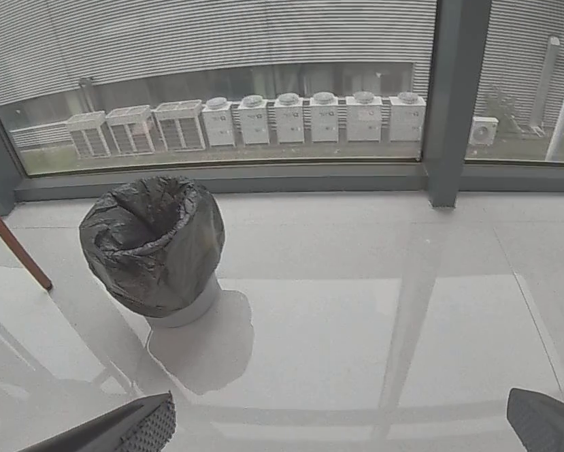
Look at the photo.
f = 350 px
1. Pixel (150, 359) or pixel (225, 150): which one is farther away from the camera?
Pixel (225, 150)
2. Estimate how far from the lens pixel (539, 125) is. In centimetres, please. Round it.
Approx. 83cm
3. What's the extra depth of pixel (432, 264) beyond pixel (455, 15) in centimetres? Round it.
Approx. 15cm
